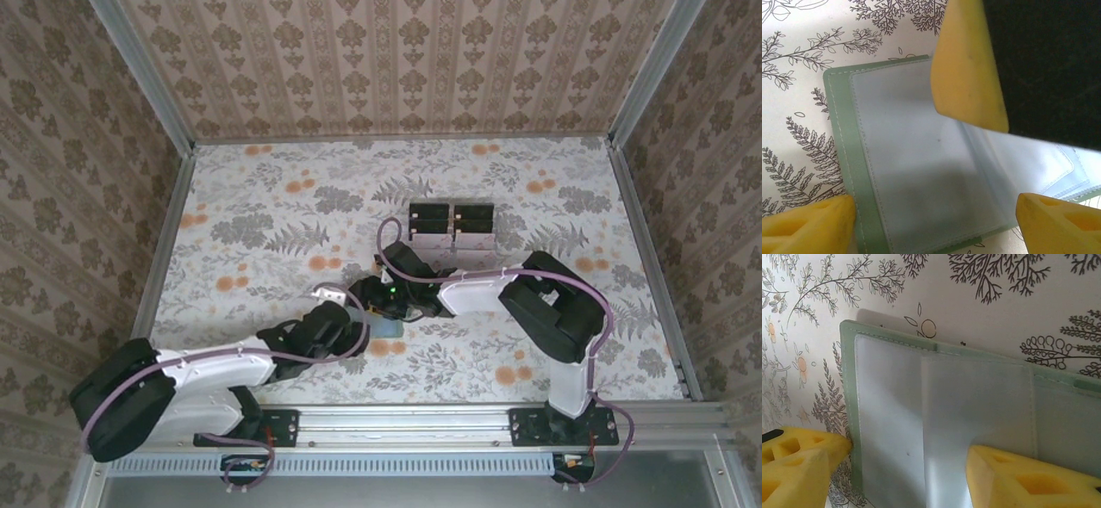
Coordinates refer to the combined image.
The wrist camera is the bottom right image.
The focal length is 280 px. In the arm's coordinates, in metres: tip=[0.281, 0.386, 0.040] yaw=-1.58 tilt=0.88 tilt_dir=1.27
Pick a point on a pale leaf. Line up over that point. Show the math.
Pale leaf: at (978, 411)
Where the gripper would land: (936, 439)
Offset right in the image ≈ 0.015 m
Offset up in the image ≈ 0.015 m
Image right, in the arm's axes = (cos(yaw), sin(yaw)) = (cos(-1.58), sin(-1.58)) = (-0.009, -1.000)
Image up, in the arm's axes = (-sin(yaw), cos(yaw)) = (1.000, -0.009)
Move = offset right × image right + offset up × image up = 0.015 × (-0.009, -1.000) + 0.015 × (1.000, -0.009) = (0.015, -0.015) m
Target = tip + move = (0.281, 0.386) + (0.015, -0.015) = (0.296, 0.371) m
Distance to move = √(0.015² + (-0.015)²) = 0.021 m
Lined up to begin with (within 0.02 m)? 0.021 ≥ 0.02, so no
